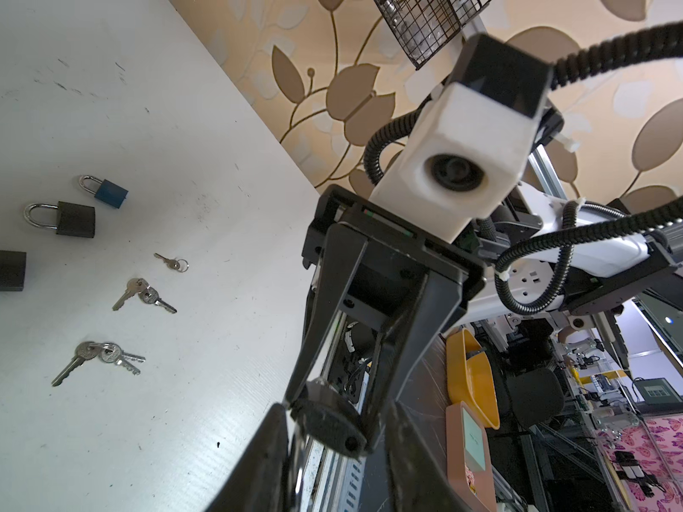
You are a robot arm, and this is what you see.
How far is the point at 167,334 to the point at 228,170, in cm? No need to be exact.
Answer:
28 centimeters
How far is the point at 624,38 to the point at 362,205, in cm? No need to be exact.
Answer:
11 centimeters
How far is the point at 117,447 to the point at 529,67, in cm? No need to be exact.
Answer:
37 centimeters
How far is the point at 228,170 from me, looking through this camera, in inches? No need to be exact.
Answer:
19 inches
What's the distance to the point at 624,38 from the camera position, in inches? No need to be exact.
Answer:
4 inches
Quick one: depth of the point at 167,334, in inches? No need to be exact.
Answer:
12 inches
